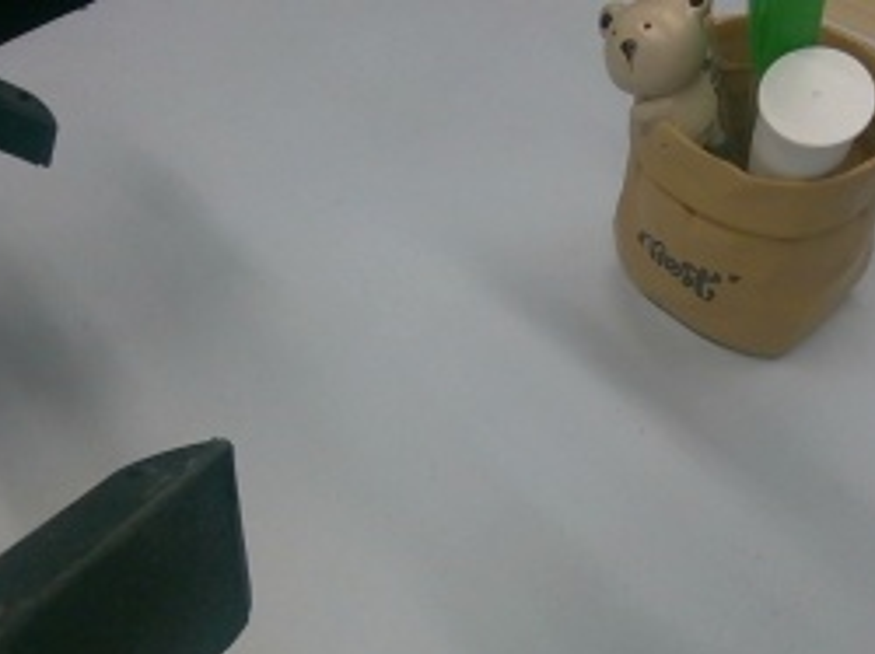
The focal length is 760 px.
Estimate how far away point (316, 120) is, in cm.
35.6
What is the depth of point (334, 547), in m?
0.236
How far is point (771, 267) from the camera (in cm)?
21.8
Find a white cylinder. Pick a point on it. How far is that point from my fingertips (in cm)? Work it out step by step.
Where the fingertips would meet: at (604, 462), depth ≈ 11.2 cm
White cylinder: at (806, 110), depth ≈ 17.8 cm
Ahead = object depth - fingertip depth = 17.8 - 11.2 = 6.6 cm
Right of the fingertips ≈ 5.3 cm
Down from the fingertips ≈ -7.9 cm
Distance = sqrt(ahead^2 + right^2 + down^2) = sqrt(6.6^2 + 5.3^2 + (-7.9)^2) = 11.6 cm
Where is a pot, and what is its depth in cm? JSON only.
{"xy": [747, 246], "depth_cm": 21.4}
